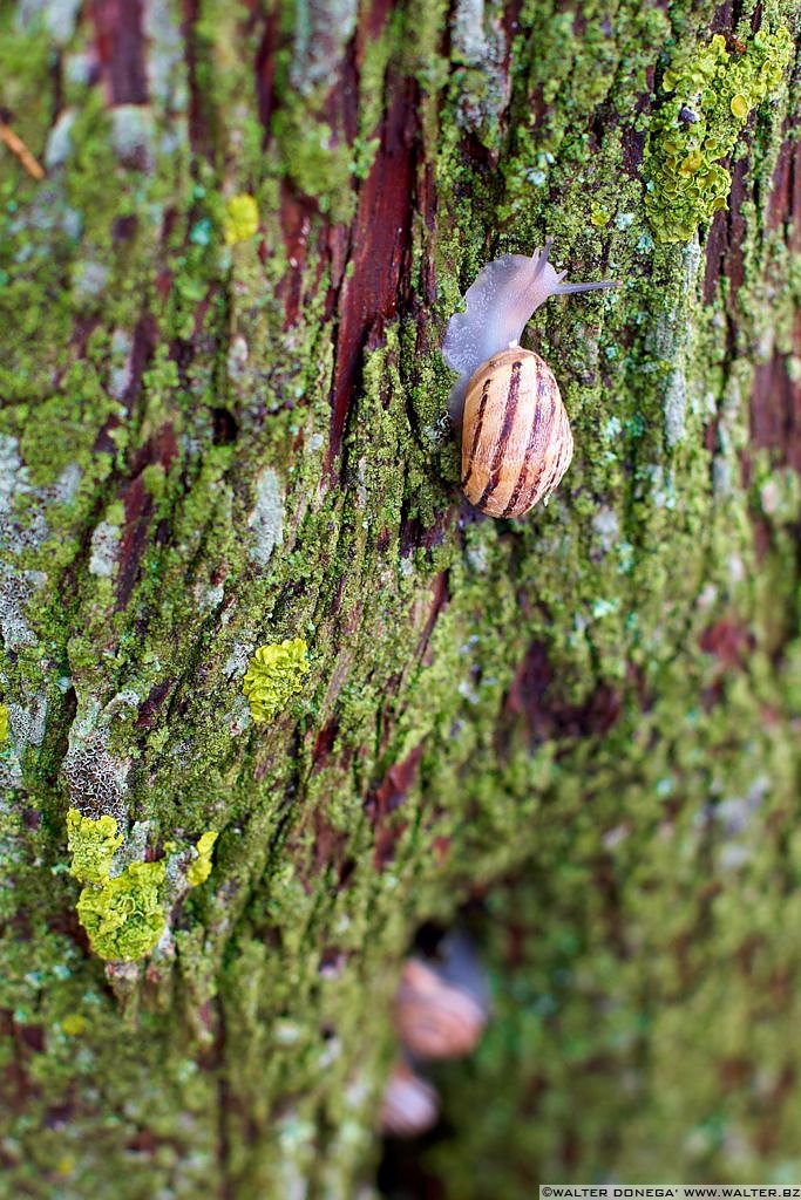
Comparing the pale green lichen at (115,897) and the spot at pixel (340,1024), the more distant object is the spot at pixel (340,1024).
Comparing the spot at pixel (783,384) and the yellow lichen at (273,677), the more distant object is the spot at pixel (783,384).
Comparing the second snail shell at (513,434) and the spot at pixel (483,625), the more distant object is the spot at pixel (483,625).
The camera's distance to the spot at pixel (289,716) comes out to 7.0 in.
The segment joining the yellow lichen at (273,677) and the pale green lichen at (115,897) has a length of 1.4 in.
